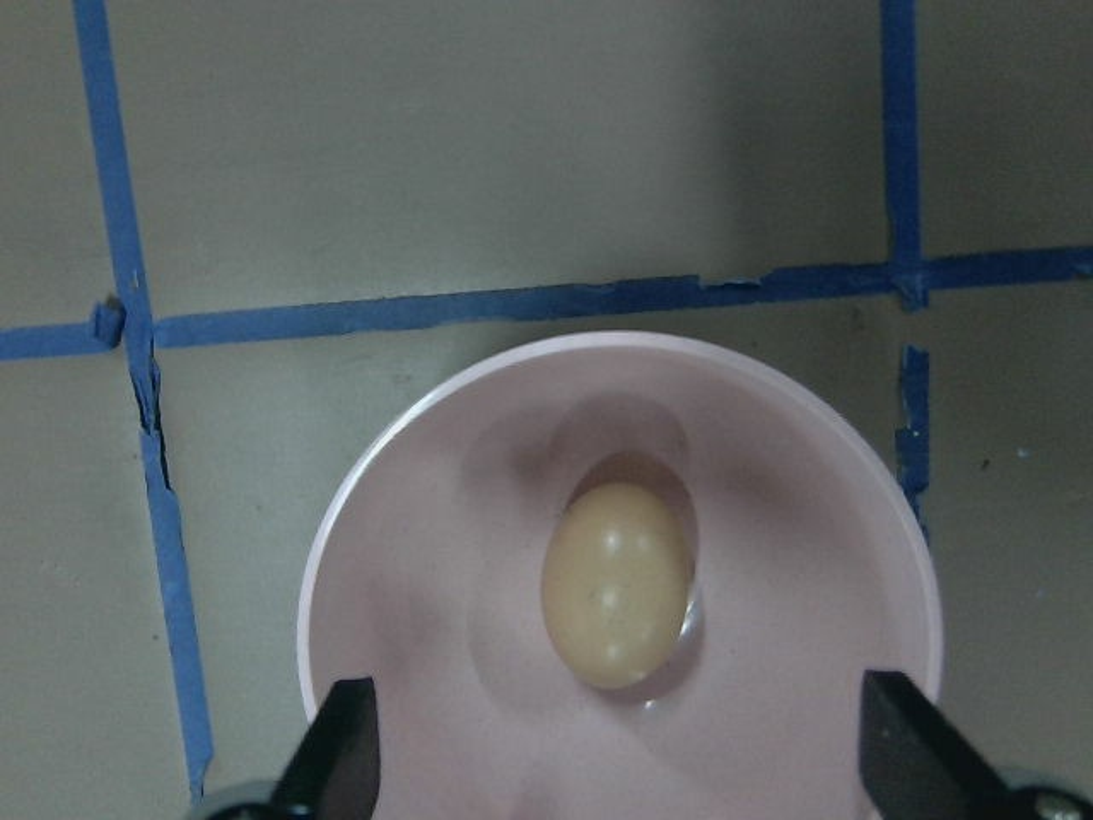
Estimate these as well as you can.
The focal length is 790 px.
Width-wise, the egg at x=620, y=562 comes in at 4 cm.
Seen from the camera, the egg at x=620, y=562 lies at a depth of 22 cm.
